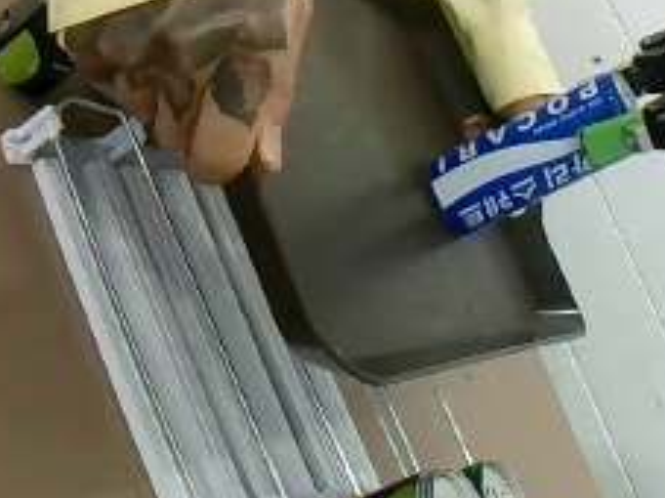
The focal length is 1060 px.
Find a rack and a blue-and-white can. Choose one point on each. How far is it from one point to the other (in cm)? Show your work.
Rack: at (244, 432), depth ≈ 63.5 cm
Blue-and-white can: at (531, 159), depth ≈ 62.6 cm
Difference in the image plane ≈ 23.7 cm
Depth difference = 63.5 − 62.6 = 0.9 cm
Total distance = √(difference in the image plane² + depth difference²) = √(23.7² + 0.9²) = 23.7 cm
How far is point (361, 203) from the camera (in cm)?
59.5
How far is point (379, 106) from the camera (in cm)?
67.3
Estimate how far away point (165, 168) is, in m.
0.68
